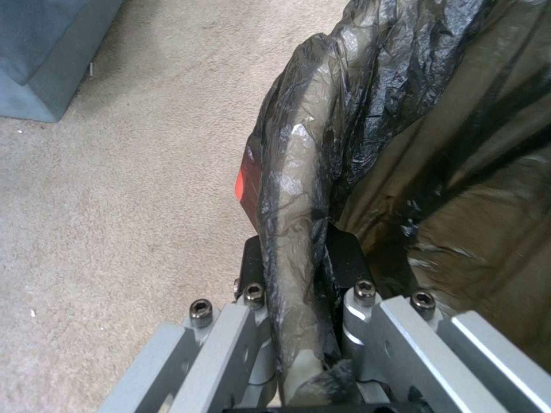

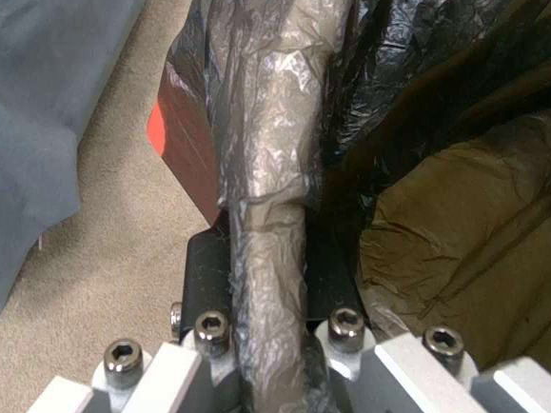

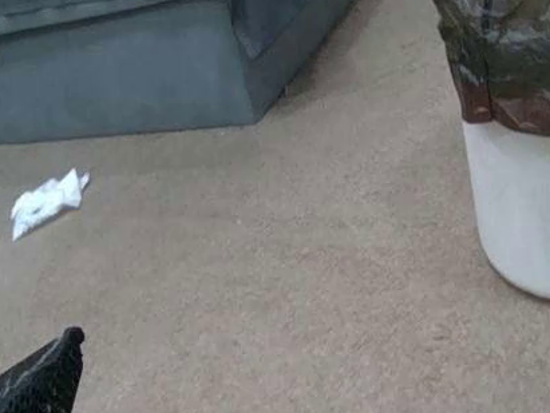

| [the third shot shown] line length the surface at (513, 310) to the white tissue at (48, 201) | 771 millimeters |
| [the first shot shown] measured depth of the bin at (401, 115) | 136 millimeters |
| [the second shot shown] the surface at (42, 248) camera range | 575 millimeters |
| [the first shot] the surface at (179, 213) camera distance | 385 millimeters |
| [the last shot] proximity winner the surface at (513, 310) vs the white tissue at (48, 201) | the surface at (513, 310) |
